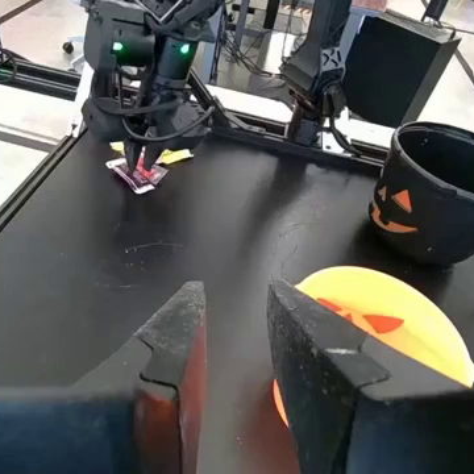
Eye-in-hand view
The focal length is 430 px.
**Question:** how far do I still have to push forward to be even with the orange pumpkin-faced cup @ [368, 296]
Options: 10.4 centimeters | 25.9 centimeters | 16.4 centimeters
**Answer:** 25.9 centimeters

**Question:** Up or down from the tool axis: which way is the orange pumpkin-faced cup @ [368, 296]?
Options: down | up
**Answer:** down

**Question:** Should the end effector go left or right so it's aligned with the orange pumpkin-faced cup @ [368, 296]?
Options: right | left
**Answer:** right

